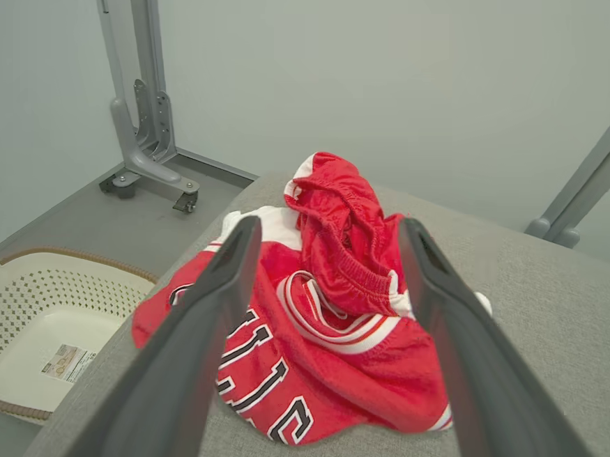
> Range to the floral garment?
This photo doesn't show any floral garment.
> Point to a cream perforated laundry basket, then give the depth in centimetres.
(18,324), 62 centimetres
